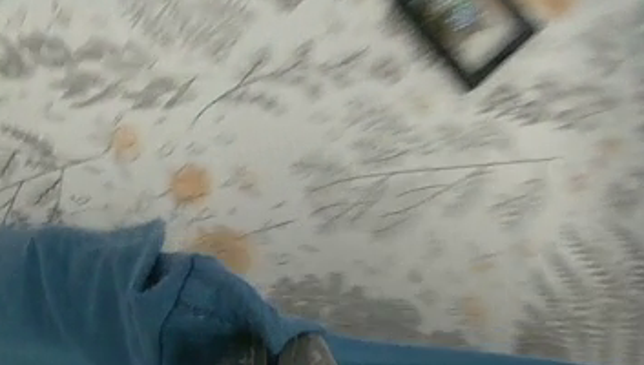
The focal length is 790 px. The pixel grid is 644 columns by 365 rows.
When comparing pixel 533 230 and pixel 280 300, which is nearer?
pixel 280 300

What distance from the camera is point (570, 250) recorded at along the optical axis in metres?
0.46

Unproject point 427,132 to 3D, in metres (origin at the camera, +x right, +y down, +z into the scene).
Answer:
(0.059, -0.027, 0.446)

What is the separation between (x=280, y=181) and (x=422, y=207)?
82mm

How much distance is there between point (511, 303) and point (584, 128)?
0.423 feet

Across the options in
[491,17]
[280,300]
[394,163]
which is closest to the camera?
[280,300]

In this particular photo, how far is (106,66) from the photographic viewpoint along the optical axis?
0.39 m

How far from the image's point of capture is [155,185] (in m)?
0.38

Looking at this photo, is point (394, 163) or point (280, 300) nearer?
point (280, 300)

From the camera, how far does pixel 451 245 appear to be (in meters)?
0.43

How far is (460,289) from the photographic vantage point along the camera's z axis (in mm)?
422

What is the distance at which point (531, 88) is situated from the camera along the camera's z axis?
0.48 metres

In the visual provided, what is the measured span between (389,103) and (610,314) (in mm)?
178

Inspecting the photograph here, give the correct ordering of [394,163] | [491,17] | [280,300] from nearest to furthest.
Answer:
[280,300] → [394,163] → [491,17]

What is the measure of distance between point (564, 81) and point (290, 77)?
0.596ft

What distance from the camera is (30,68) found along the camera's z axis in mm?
371

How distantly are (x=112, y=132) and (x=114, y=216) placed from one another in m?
0.04

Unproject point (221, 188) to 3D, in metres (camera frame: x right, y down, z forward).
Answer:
(-0.050, 0.004, 0.388)

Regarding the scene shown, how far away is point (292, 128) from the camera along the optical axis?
0.41 m

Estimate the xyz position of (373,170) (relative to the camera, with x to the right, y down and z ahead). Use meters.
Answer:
(0.027, -0.005, 0.424)

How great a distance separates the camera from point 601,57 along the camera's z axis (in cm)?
51.5

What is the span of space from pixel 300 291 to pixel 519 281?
0.429 feet
